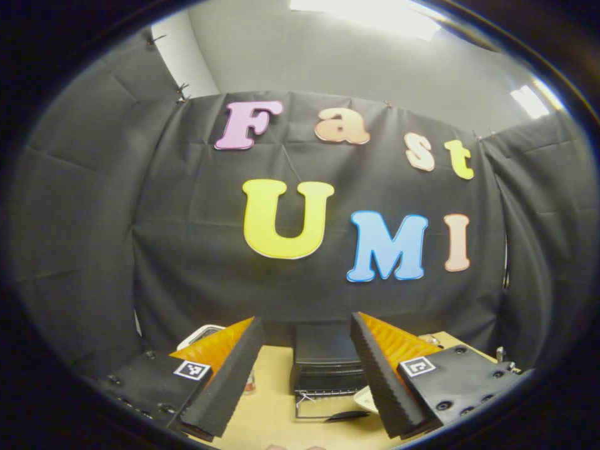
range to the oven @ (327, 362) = 37.1 cm
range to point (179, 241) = 70.3 cm
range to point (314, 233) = 74.3 cm
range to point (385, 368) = 6.5 cm
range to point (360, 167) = 80.2 cm
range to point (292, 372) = 37.8 cm
